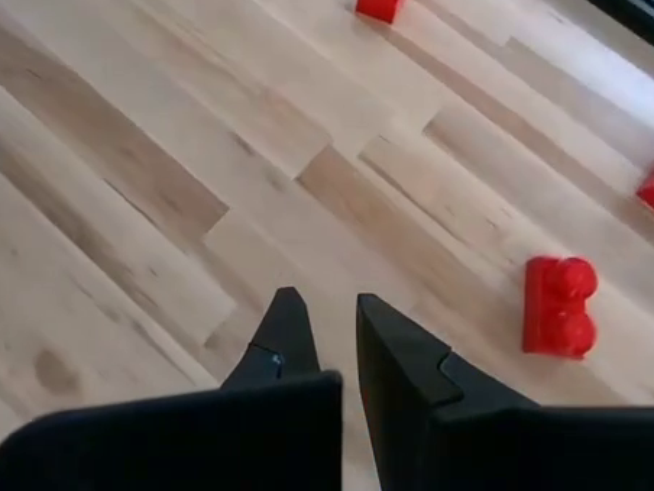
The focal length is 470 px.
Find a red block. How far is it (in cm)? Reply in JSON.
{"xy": [559, 306], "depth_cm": 29.0}
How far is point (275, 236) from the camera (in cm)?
32.3
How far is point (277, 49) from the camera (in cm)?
35.8
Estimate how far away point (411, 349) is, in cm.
7.8
